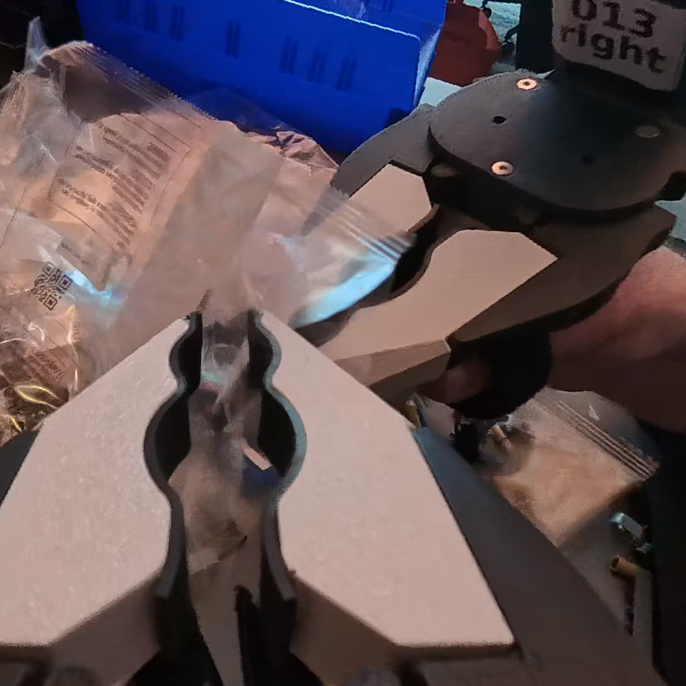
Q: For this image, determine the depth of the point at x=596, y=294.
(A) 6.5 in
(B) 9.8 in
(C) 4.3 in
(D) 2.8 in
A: (A)
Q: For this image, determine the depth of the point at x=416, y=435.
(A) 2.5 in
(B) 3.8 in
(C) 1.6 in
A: (B)
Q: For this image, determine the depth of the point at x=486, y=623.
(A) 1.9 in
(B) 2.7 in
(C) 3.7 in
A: (B)
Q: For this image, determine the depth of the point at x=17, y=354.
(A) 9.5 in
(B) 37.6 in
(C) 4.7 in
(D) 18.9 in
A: (A)
